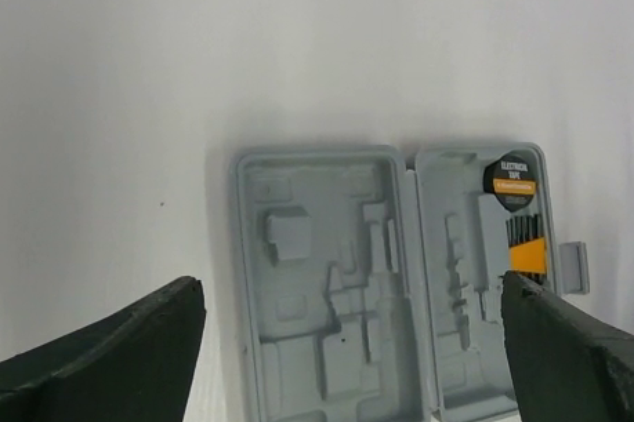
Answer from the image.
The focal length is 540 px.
Which side of the fingers is the case @ column 375, row 264 on, and how far over?
right 0.017 m
Is the case @ column 375, row 264 still farther away than 0.3 m along the line the tool tip is pointing?
no
